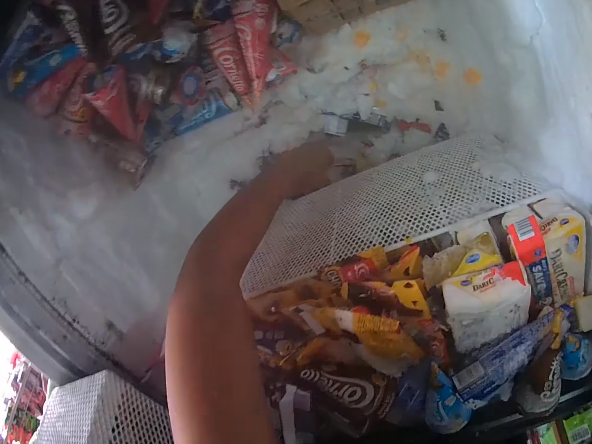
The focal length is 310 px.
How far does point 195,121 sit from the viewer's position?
448 millimetres

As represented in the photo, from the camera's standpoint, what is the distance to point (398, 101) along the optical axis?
0.503 m

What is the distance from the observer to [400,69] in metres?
0.450

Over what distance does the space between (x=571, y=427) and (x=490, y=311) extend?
898 millimetres

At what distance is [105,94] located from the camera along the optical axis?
0.287m

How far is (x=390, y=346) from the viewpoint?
0.229m

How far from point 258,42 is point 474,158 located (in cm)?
30.5

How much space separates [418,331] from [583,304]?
17.4cm

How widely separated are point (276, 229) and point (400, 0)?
38.0cm

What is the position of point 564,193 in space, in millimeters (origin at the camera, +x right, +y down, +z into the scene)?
(244, -34, 210)

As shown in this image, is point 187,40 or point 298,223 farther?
point 298,223

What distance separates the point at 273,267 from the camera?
1.243 feet

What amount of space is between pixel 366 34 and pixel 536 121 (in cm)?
27.3

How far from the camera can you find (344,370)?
311mm

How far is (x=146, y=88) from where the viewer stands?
0.323 m

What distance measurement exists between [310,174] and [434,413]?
38.5 centimetres

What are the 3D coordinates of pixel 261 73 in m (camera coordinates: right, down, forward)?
(-0.050, -0.192, 0.371)

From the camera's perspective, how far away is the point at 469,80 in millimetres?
364

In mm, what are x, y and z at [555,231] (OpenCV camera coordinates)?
(201, 2, 182)
